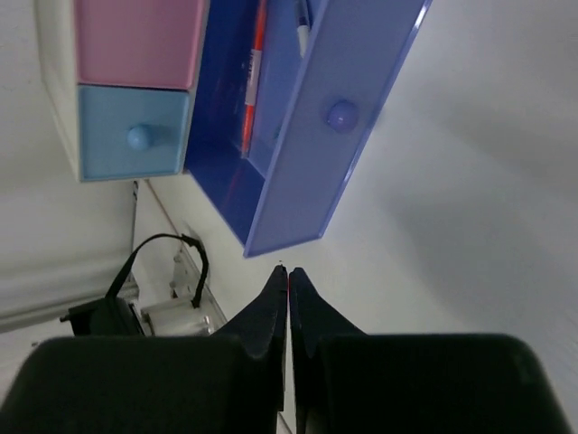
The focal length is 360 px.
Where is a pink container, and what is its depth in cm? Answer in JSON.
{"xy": [133, 42], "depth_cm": 22.8}
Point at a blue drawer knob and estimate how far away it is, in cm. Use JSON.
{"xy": [344, 113], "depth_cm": 21.2}
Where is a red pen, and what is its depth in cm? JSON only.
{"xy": [262, 14], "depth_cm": 31.1}
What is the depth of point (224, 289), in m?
0.467
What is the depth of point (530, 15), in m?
0.165
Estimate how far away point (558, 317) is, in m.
0.173
